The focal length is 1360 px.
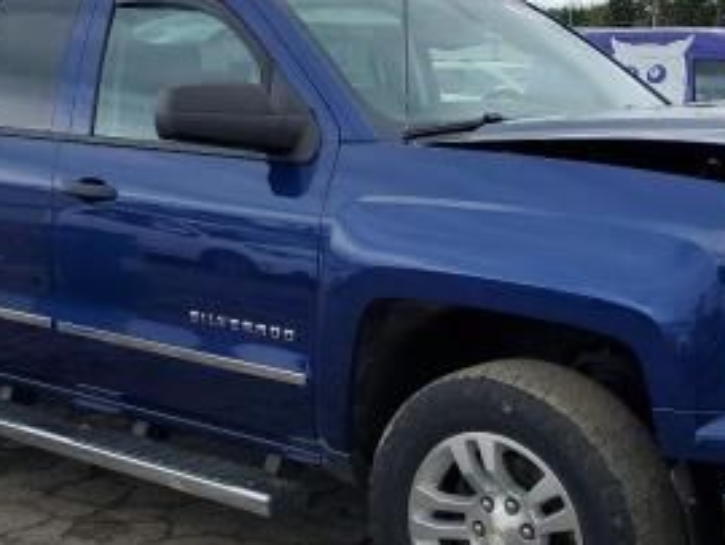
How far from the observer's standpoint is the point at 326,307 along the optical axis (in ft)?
11.9

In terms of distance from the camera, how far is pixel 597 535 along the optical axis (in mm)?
3133

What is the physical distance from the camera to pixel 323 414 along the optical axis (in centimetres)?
375

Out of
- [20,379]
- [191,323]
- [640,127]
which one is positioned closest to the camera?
[640,127]

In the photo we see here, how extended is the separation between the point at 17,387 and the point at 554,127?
2.44m

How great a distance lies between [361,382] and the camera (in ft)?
12.1

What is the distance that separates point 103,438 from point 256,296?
970 mm

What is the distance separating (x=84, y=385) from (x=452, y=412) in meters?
1.61

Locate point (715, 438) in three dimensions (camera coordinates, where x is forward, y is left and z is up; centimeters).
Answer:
(300, -78, -37)

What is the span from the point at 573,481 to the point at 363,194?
948mm

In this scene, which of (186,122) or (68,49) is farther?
(68,49)

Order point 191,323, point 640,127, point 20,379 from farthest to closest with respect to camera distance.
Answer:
point 20,379 > point 191,323 > point 640,127

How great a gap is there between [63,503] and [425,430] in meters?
2.04

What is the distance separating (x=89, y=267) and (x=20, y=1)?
114cm

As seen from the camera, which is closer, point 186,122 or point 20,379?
point 186,122

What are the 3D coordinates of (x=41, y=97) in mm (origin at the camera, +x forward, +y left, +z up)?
(4575, 1077, 585)

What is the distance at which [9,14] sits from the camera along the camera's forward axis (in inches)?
191

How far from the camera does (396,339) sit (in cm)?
367

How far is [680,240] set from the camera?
3.03 m

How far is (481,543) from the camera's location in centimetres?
343

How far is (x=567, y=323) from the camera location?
319 cm

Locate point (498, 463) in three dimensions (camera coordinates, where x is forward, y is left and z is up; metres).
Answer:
(3.34, -0.33, -0.47)

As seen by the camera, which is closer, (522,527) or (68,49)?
(522,527)
